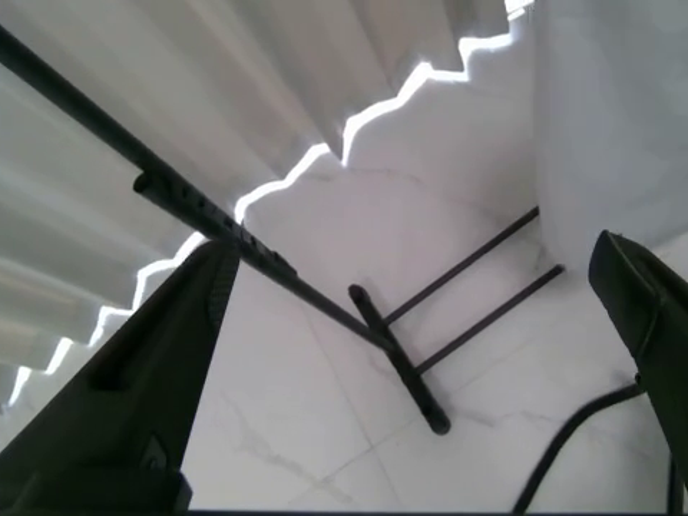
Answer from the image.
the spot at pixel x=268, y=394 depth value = 45.8 inches
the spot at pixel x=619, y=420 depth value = 33.0 inches
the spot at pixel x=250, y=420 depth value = 45.5 inches
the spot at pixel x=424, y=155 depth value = 50.1 inches
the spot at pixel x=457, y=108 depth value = 51.0 inches
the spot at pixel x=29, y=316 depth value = 52.6 inches
